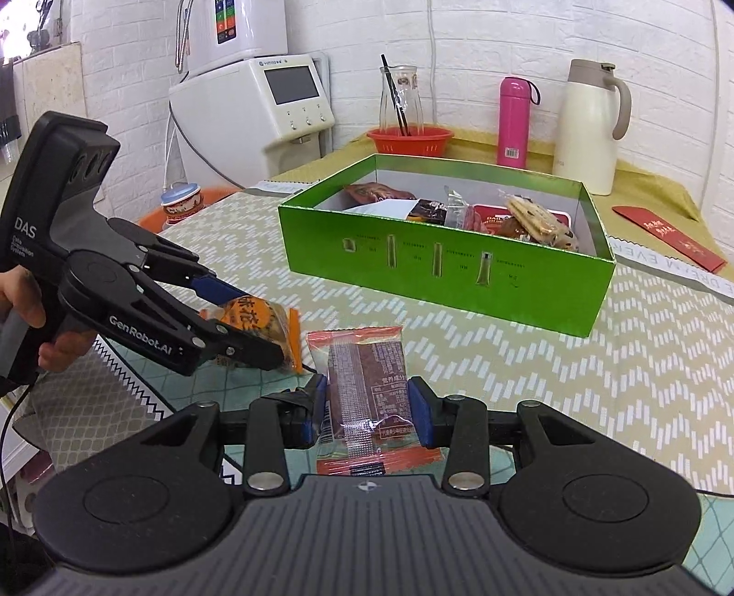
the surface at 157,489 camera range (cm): 5
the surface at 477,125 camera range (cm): 68
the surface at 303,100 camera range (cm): 73
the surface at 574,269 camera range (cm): 20
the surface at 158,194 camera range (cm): 94
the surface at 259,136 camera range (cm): 71
